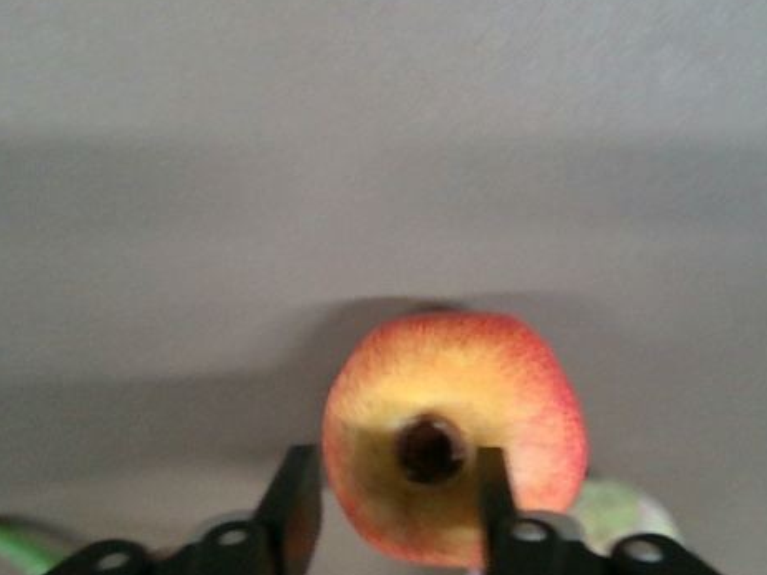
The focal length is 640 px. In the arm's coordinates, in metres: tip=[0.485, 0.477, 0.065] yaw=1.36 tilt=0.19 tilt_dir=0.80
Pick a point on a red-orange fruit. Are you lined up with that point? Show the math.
Red-orange fruit: pixel (453, 434)
Going straight down, the gripper lands at: (395, 477)
Gap right in the picture ≈ 0.015 m
Gap up in the picture ≈ 0.011 m
Picture right, in the arm's axes = (cos(yaw), sin(yaw)) = (cos(1.36), sin(1.36)) = (0.209, 0.978)
Picture up, in the arm's axes = (-sin(yaw), cos(yaw)) = (-0.978, 0.209)
Move = gap right × picture right + gap up × picture up = 0.015 × (0.209, 0.978) + 0.011 × (-0.978, 0.209) = (-0.008, 0.017) m
Goal = tip + move = (0.485, 0.477) + (-0.008, 0.017) = (0.477, 0.494) m
Length of the move = √((-0.008)² + 0.017²) = 0.019 m
Lined up (within 0.02 m)? 0.019 < 0.02, so yes
